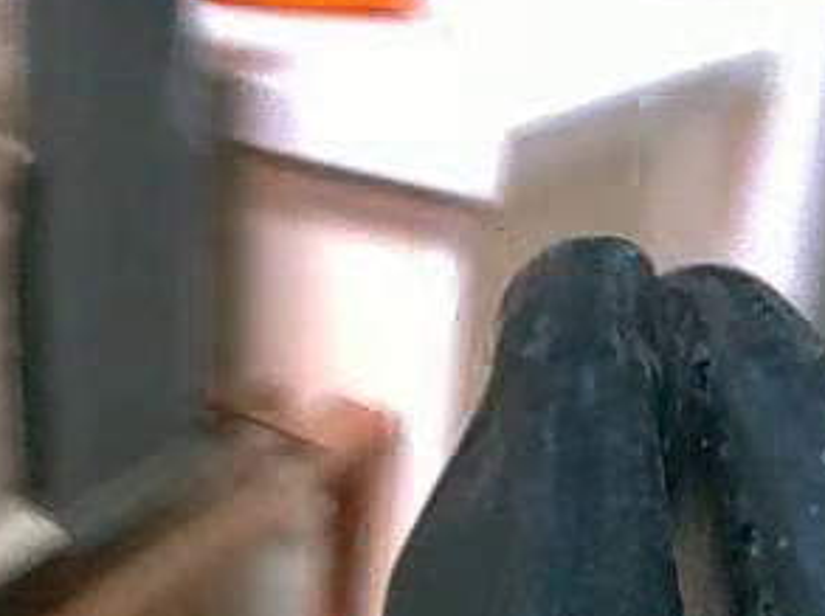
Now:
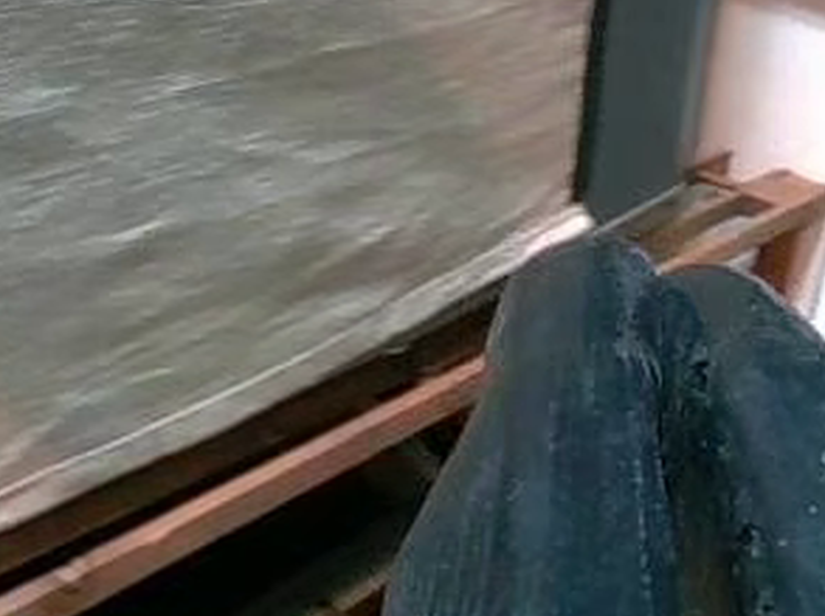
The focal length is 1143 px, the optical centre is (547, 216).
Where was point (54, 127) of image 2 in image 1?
out of view
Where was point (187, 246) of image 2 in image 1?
out of view
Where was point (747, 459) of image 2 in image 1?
on the gripper
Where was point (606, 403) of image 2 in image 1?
on the gripper
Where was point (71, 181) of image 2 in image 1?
out of view
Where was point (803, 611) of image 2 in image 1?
on the gripper
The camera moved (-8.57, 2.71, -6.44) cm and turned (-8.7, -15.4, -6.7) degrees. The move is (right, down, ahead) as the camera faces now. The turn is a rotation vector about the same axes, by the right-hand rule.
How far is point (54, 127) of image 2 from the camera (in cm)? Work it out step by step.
Same point in image 1: out of view, so can't triangulate
Estimated depth ≈ 29.9 cm
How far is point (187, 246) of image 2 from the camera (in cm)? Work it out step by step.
Same point in image 1: out of view, so can't triangulate
Estimated depth ≈ 34.4 cm
